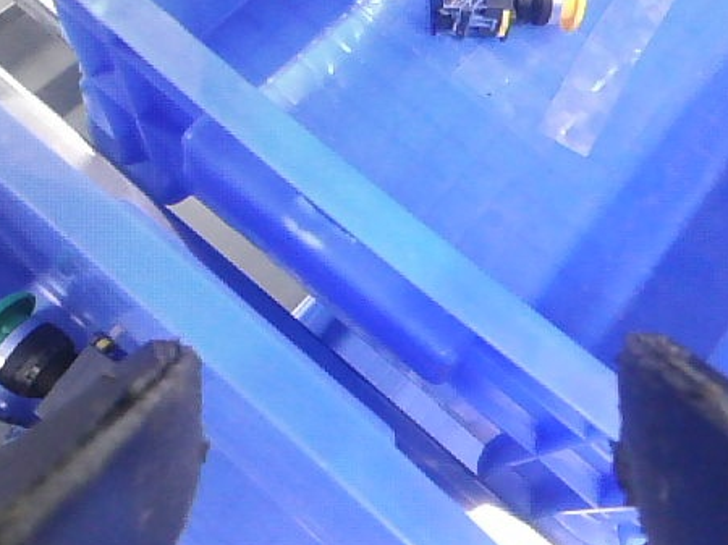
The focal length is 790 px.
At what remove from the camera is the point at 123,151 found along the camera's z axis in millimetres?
372

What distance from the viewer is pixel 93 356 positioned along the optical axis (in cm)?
32.6

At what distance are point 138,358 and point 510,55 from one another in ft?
1.234

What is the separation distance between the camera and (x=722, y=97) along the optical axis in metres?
0.443

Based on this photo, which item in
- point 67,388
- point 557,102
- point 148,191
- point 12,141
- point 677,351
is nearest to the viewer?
point 677,351

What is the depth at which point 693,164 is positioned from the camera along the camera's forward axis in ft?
1.401

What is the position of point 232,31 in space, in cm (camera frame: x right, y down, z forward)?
(-6.8, -12.4, 40.5)

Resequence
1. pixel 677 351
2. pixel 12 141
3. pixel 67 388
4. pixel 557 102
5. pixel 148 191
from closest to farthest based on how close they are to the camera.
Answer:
pixel 677 351
pixel 12 141
pixel 67 388
pixel 148 191
pixel 557 102

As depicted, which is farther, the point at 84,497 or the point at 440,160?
the point at 440,160

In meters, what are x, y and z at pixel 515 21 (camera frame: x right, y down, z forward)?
(0.086, -0.142, 0.437)

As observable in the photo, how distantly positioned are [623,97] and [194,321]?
1.040 ft

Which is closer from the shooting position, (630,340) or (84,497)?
(84,497)

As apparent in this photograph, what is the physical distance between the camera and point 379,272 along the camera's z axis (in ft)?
0.757

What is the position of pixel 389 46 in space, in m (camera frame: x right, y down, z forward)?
(0.014, -0.124, 0.427)

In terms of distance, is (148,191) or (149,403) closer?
(149,403)

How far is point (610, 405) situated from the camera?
208 millimetres

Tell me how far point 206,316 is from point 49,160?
0.061m

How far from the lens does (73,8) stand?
0.259 metres

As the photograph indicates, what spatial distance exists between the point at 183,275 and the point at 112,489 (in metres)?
0.132

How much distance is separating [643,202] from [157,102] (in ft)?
0.846

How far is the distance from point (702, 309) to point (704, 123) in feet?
0.366

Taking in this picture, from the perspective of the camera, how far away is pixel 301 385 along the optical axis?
206 millimetres

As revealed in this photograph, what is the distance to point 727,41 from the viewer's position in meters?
0.456
